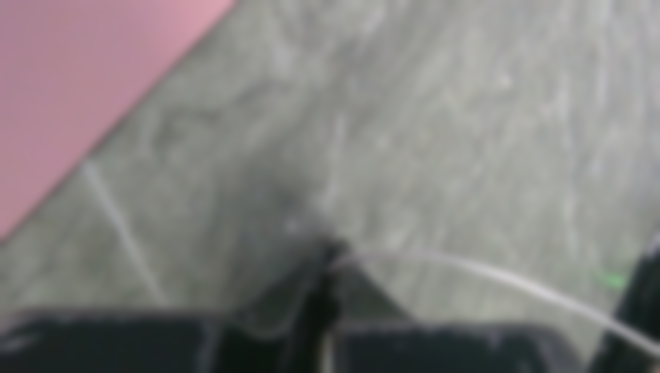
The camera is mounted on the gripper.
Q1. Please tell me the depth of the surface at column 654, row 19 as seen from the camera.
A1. 273 millimeters

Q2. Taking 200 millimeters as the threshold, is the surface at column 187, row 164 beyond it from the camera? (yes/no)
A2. no

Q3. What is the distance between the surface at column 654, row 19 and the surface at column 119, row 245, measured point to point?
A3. 359 millimeters

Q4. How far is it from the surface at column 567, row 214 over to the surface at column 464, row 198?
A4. 96 millimeters

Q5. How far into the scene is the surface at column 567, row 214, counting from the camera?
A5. 238 millimeters

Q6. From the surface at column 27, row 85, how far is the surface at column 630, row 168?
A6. 340 millimeters

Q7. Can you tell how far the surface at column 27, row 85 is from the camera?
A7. 104 millimeters

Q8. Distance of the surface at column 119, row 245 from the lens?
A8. 118 millimeters

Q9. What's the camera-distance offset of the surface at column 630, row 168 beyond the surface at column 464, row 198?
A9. 85 millimeters

